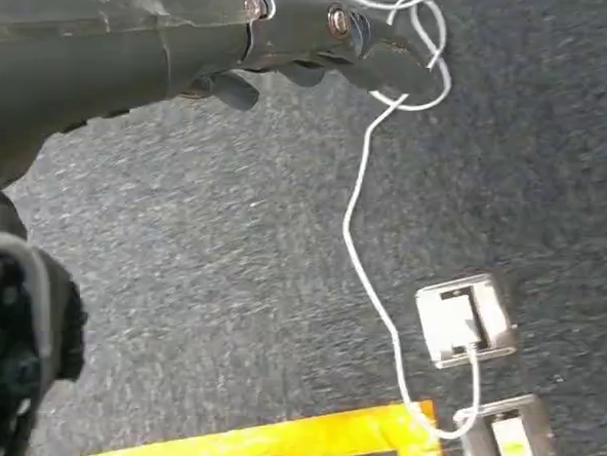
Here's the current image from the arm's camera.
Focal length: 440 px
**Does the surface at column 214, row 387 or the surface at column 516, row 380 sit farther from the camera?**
It's the surface at column 214, row 387.

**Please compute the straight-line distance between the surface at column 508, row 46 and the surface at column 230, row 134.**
I get 47.3 centimetres.

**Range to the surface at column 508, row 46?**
Close to 67.2 centimetres.

